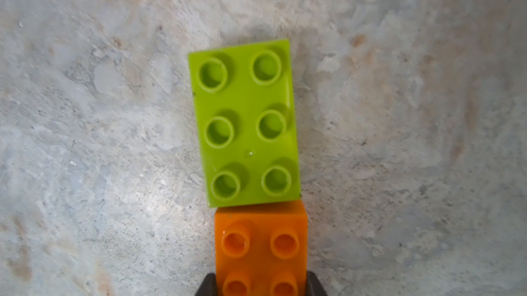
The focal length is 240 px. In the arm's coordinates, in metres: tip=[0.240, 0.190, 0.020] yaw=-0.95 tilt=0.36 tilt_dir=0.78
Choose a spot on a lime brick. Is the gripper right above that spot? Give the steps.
Lime brick: pixel (245, 121)
Spot straight below the gripper: (257, 283)
Gap right in the image ≈ -0.003 m
Gap up in the image ≈ 0.059 m
Image right, in the arm's axes = (cos(yaw), sin(yaw)) = (cos(-0.95), sin(-0.95)) = (0.582, -0.813)
Image up, in the arm's axes = (-sin(yaw), cos(yaw)) = (0.813, 0.582)
Move = gap right × image right + gap up × image up = -0.003 × (0.582, -0.813) + 0.059 × (0.813, 0.582) = (0.046, 0.037) m
Goal = tip + move = (0.240, 0.190) + (0.046, 0.037) = (0.286, 0.227) m
Length of the move = √(0.046² + 0.037²) = 0.059 m
Lined up (within 0.02 m)? 0.059 ≥ 0.02, so no
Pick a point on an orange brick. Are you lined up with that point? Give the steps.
Orange brick: pixel (259, 253)
Spot straight below the gripper: (257, 283)
Gap right in the image ≈ 0.001 m
Gap up in the image ≈ 0.019 m
Image right, in the arm's axes = (cos(yaw), sin(yaw)) = (cos(-0.95), sin(-0.95)) = (0.582, -0.813)
Image up, in the arm's axes = (-sin(yaw), cos(yaw)) = (0.813, 0.582)
Move = gap right × image right + gap up × image up = 0.001 × (0.582, -0.813) + 0.019 × (0.813, 0.582) = (0.016, 0.010) m
Goal = tip + move = (0.240, 0.190) + (0.016, 0.010) = (0.256, 0.200) m
Length of the move = √(0.016² + 0.010²) = 0.019 m
Lined up (within 0.02 m)? 0.019 < 0.02, so yes
